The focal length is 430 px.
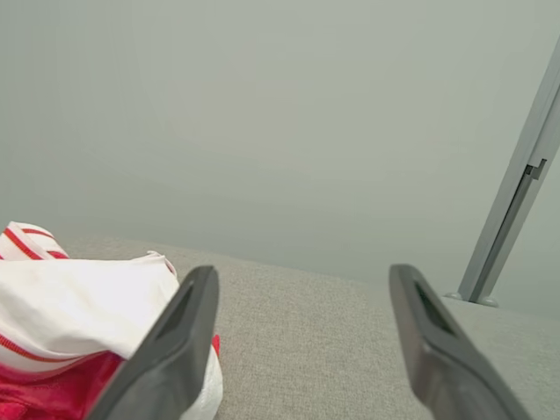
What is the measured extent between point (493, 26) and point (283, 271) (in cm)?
46.0

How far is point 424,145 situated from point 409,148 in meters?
0.023

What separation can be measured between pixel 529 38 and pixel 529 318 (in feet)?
1.318

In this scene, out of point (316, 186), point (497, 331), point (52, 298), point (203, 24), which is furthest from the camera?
point (316, 186)

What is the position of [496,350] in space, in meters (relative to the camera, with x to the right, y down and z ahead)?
(0.186, 0.121, 0.356)

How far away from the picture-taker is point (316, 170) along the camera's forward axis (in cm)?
67.6

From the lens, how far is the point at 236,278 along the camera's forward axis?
0.414 metres

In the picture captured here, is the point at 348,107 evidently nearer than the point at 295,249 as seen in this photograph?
Yes

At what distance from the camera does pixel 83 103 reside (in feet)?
2.178

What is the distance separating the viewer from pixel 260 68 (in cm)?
63.0

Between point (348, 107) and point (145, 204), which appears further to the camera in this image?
point (145, 204)

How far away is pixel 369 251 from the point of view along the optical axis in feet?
2.355

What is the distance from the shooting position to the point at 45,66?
2.122 ft

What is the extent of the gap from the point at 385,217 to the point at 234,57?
337 millimetres

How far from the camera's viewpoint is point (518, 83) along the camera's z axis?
24.04 inches

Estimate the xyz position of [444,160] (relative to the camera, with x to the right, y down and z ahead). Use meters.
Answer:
(0.256, -0.076, 0.658)

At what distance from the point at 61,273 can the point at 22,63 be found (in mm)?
559

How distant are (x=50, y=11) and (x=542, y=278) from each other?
2.877 feet

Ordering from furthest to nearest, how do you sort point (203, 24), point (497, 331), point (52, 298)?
point (203, 24)
point (497, 331)
point (52, 298)

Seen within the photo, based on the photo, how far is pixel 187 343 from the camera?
8.1 centimetres

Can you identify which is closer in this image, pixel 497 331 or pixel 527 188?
pixel 497 331

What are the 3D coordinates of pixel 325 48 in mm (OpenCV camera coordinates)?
(65, -228, 615)

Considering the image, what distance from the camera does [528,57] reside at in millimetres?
598
